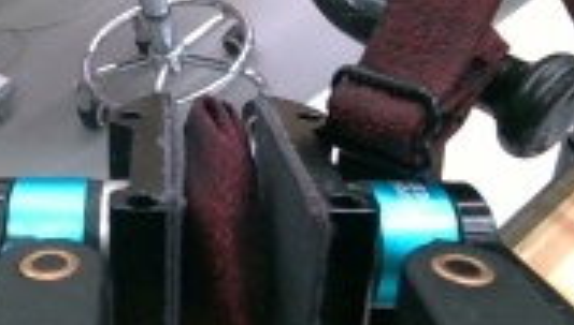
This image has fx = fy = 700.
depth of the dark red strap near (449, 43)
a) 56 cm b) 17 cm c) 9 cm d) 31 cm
c)
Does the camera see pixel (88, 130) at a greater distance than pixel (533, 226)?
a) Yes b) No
a)
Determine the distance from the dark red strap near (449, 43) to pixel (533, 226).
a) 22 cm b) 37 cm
a)
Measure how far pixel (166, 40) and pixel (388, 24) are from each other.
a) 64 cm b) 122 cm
b)
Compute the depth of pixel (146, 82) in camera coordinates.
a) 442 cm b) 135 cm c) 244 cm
b)
